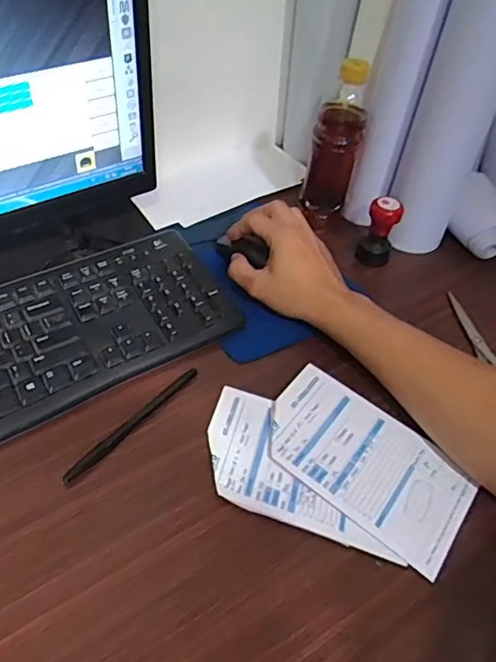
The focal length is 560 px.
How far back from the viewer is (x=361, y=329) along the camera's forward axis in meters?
0.509

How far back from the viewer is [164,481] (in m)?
0.428

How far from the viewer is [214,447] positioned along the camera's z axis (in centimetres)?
46.0

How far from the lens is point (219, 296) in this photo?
1.823 feet

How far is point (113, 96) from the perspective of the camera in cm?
48.6

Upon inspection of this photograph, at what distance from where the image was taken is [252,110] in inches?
29.78

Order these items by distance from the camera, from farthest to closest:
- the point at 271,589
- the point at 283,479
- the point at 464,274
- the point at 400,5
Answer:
the point at 464,274 → the point at 400,5 → the point at 283,479 → the point at 271,589

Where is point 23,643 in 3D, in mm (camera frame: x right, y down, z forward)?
(-140, 193, 350)

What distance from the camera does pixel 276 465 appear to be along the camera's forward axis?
0.454 meters

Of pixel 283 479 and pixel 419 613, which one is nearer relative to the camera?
pixel 419 613

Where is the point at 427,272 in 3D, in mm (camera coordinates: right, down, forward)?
(204, -69, 664)

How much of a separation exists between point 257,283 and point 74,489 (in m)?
0.260

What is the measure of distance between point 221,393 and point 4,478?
0.192 meters

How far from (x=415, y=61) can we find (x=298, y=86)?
194mm

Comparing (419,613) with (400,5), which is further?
(400,5)

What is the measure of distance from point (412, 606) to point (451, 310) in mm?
303

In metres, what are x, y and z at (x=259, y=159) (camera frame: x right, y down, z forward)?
(0.015, -0.246, 0.783)

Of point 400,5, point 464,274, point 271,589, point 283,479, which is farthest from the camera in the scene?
point 464,274

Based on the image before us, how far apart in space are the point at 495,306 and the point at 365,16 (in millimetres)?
352

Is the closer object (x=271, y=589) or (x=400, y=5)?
(x=271, y=589)

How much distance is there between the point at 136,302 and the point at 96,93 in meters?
0.197

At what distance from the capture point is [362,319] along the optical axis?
1.682 ft

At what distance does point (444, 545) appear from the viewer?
1.422 ft
